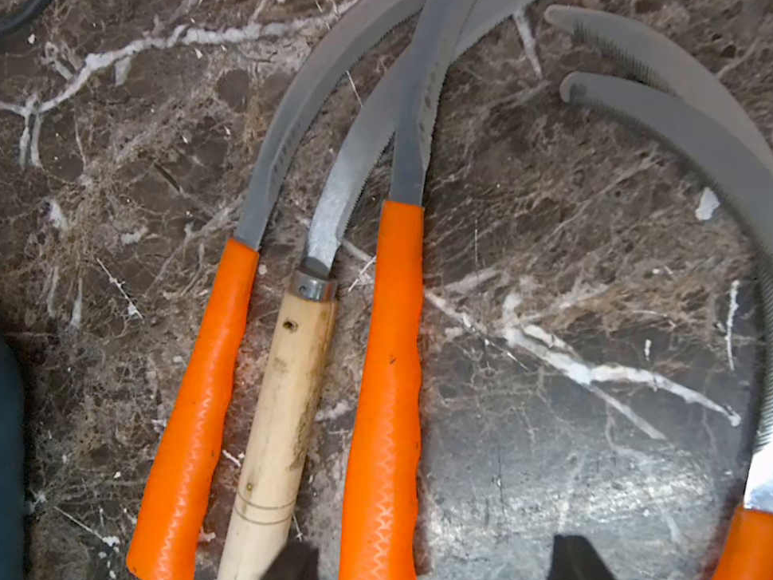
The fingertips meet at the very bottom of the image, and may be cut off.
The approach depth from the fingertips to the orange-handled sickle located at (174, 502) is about 0.097 m.
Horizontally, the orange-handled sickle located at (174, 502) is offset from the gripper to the left.
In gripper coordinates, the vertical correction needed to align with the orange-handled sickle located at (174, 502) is 0.099 m down.
